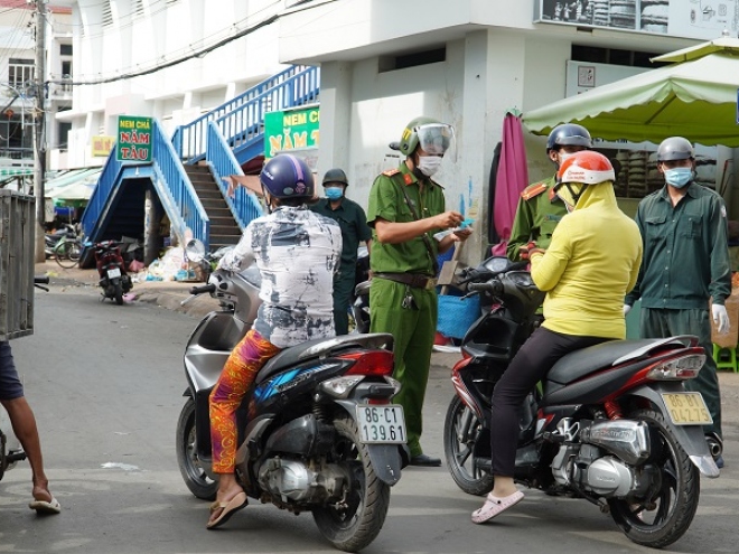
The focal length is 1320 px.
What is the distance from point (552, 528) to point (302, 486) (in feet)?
4.41

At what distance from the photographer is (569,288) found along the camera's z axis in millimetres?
6191

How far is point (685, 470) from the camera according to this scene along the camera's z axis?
5617 millimetres

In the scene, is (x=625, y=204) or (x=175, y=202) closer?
(x=625, y=204)

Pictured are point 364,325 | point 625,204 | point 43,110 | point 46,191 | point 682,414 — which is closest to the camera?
point 682,414

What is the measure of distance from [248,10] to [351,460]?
31165 mm

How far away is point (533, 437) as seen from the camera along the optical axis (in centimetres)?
641

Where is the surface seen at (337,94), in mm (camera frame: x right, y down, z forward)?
(-428, -2448, 17682)

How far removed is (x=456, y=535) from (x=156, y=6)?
3818 cm

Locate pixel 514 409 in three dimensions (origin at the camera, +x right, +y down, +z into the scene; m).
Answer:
(0.69, 0.63, 6.29)

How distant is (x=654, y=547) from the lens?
5861 millimetres

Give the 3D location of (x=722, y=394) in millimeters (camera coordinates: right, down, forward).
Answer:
(3019, 1005, 11206)

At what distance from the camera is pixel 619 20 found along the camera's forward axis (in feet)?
48.6

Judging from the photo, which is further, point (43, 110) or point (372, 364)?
point (43, 110)

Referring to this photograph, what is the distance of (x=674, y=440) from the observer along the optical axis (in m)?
5.67

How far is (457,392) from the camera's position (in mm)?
6911

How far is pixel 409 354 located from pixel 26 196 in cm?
269

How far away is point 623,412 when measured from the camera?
6000 mm

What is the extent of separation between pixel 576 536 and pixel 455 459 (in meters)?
1.11

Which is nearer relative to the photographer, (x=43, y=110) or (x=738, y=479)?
(x=738, y=479)

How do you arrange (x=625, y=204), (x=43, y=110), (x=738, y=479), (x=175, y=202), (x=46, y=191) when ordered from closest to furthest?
(x=738, y=479) → (x=625, y=204) → (x=175, y=202) → (x=43, y=110) → (x=46, y=191)

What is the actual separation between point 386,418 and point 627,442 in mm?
1076

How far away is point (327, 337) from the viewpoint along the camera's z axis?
6.07 meters
